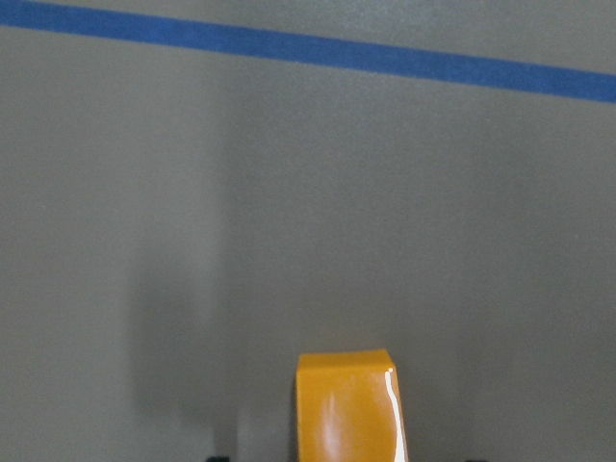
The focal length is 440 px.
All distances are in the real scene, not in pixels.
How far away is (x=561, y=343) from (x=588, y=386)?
0.059 ft

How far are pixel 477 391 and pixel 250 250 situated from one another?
0.310 feet

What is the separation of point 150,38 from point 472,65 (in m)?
0.115

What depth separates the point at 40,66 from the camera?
0.528 ft

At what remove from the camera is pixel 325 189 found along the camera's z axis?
15.8 cm

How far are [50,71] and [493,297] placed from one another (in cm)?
17.8

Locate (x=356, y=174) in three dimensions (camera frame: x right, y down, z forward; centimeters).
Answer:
(1.7, -1.9, 15.8)

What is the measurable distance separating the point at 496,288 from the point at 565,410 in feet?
0.162

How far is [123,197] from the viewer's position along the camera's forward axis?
160mm

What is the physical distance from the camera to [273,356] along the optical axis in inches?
6.24

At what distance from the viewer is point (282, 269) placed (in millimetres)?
159

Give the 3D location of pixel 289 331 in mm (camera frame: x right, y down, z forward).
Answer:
(-7, 36, 158)

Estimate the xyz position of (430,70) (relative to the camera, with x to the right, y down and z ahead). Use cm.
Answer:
(4.3, -5.6, 15.7)

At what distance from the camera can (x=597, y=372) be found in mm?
155

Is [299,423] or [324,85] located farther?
[324,85]

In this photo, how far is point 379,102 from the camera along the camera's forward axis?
15.7 cm

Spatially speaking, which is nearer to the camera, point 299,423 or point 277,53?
point 299,423

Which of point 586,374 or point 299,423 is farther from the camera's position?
point 586,374

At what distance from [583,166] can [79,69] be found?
183 millimetres

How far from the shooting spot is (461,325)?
0.157 metres

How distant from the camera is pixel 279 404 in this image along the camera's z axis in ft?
0.520
